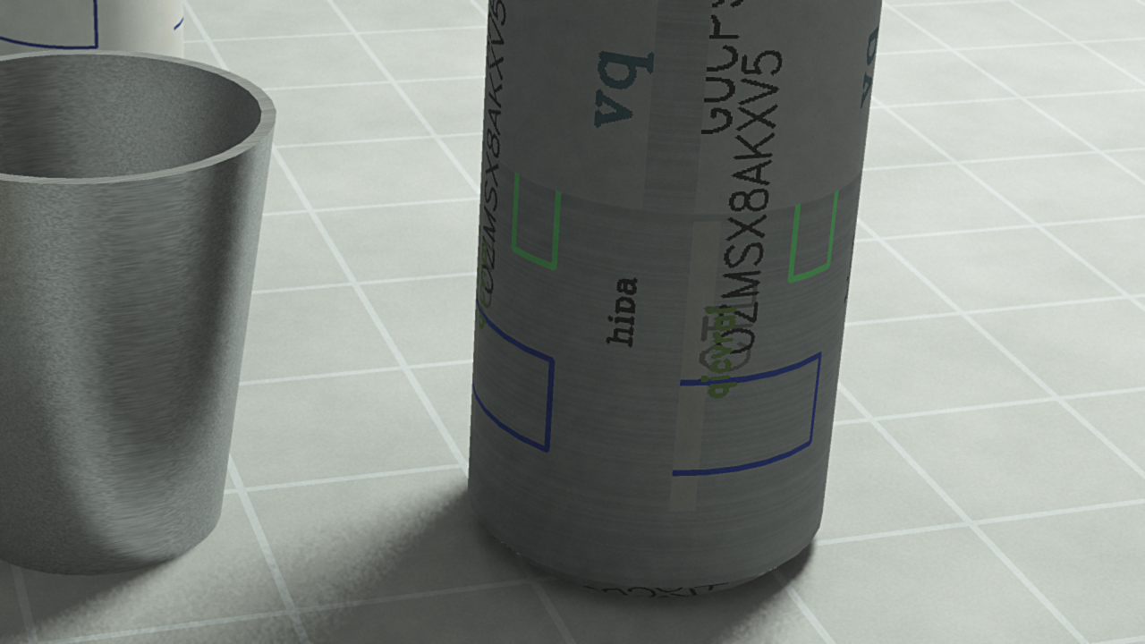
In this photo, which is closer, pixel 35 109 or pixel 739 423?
pixel 739 423

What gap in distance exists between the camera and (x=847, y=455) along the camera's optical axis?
1.801 ft

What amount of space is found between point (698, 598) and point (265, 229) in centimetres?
21.6

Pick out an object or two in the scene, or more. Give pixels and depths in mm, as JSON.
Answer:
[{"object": "cup", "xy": [122, 300], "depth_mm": 449}]

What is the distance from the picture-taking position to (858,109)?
17.97 inches

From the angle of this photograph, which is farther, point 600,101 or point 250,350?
point 250,350

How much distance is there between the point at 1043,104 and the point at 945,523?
0.983ft

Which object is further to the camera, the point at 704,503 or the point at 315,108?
the point at 315,108

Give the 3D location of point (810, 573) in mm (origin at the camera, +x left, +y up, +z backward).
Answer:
(-51, -54, -499)

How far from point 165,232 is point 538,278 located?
0.073 m

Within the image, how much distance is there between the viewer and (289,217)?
660mm

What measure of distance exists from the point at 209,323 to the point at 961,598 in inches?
6.61

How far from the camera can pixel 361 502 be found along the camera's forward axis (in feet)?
1.693

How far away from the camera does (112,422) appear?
46.3 centimetres

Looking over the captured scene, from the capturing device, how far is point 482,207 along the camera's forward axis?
477mm

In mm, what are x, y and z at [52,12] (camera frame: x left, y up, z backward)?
(136, 81, -610)

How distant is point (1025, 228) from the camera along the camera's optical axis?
68.4cm

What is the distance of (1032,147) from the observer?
0.748m
